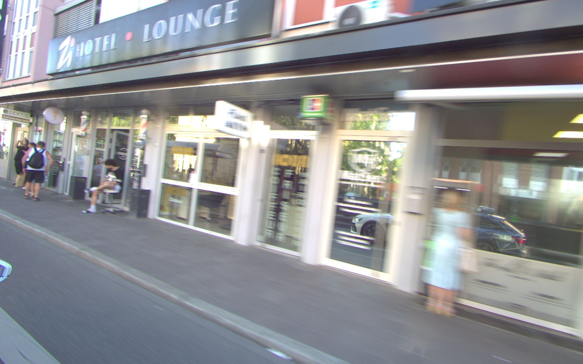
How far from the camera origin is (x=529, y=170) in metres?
4.01

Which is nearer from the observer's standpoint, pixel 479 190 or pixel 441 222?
pixel 441 222

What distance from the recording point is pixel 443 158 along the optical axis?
5188 mm

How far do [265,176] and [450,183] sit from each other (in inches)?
136

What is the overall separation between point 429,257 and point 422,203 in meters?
0.76

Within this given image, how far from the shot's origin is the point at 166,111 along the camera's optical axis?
7.93 meters

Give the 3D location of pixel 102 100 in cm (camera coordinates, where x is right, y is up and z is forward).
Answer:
(-527, 238, 828)

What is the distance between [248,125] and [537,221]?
4982 millimetres

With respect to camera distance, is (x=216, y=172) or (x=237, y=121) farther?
(x=216, y=172)

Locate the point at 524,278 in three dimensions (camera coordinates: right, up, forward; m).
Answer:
(3.05, -1.13, 3.95)

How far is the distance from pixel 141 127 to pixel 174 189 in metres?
2.02

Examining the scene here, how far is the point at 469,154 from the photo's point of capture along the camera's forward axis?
16.4 ft

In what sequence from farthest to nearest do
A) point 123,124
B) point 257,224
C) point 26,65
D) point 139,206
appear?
point 26,65 → point 123,124 → point 139,206 → point 257,224

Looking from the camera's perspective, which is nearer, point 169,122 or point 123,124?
point 169,122

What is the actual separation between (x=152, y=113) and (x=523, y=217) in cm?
839

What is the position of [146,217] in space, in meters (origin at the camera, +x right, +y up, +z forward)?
(-3.89, -0.70, 7.99)

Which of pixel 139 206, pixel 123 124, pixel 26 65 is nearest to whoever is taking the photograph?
pixel 139 206

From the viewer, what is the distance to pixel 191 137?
872cm

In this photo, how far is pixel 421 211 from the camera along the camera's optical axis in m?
4.51

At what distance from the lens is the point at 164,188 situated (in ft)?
26.6

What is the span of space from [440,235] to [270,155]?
373 centimetres

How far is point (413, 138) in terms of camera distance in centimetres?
471

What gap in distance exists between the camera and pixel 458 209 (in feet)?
12.7
